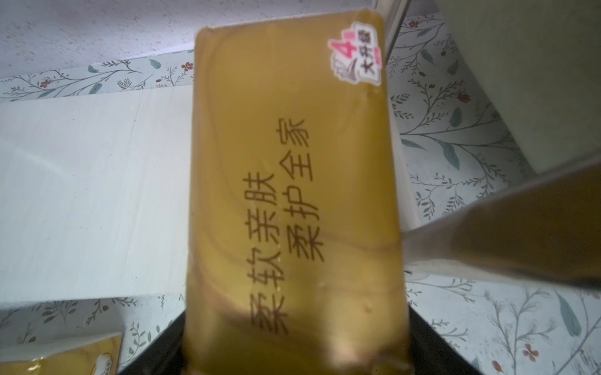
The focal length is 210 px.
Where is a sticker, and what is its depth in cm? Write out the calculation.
Location: (355, 57)
Opposite edges: (331, 57), (380, 52)
Size in pixels = sqrt((380 - 331)^2 + (57 - 52)^2) = 49 px
Real size: about 1.9 cm
Distance = focal length * real size / size in pixels = 210 * 1.9 / 49 = 8.1 cm
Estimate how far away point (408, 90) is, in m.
0.297
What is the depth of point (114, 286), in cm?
16.8
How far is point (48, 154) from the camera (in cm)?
21.8
